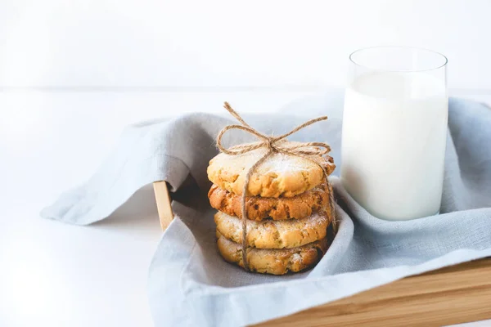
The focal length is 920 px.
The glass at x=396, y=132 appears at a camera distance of 600mm.
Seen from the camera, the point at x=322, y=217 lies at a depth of 595mm.
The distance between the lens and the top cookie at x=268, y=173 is 576mm.
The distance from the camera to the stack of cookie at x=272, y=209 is 578mm.
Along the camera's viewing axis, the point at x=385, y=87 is 611mm out.
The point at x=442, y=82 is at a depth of 603mm.
